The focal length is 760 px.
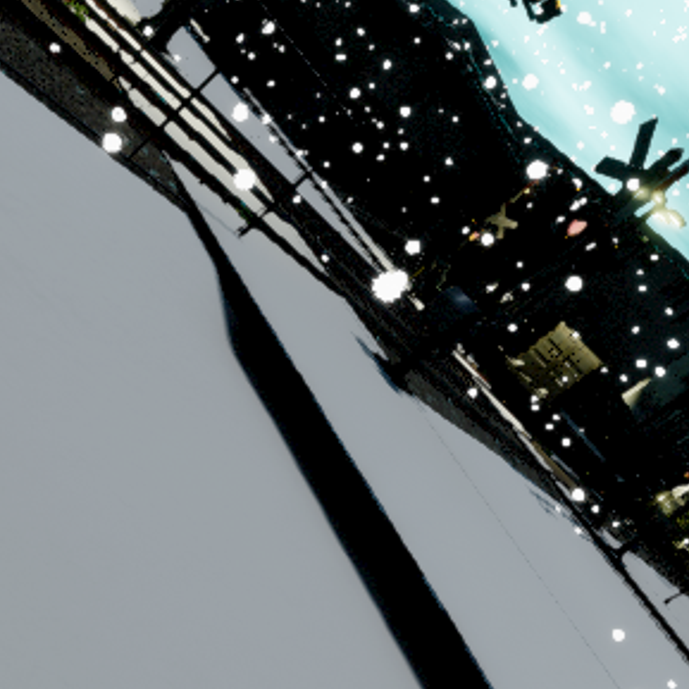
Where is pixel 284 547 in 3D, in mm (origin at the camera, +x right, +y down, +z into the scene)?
(-455, 1455, 5493)

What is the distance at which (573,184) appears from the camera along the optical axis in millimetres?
11349

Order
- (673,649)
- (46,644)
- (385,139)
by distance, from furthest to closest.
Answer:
(385,139)
(673,649)
(46,644)

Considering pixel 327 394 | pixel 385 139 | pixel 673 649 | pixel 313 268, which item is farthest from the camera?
pixel 385 139

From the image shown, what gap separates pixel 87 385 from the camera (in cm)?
457

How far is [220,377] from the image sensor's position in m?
6.78

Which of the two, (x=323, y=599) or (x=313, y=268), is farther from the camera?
(x=313, y=268)

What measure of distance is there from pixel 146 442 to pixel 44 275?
1.39 m

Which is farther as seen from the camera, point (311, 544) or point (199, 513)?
point (311, 544)

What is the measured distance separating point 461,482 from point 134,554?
24.5 feet

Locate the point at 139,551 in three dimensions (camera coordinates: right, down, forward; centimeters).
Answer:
(-107, 108, 385)

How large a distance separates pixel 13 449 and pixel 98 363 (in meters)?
1.49

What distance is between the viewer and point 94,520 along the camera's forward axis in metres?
3.68

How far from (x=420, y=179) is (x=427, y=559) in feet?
141

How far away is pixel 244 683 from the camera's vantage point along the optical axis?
3902 mm

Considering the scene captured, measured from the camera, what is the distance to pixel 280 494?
6.12m

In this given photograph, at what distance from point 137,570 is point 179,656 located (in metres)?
0.46

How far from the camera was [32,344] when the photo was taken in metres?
4.34

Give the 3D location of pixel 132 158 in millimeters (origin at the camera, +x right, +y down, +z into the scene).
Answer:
(-2363, -2057, 8147)

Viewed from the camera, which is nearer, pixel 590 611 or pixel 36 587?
pixel 36 587

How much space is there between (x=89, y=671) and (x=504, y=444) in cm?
1969

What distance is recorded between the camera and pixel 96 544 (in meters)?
3.59

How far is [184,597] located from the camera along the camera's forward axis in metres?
3.95
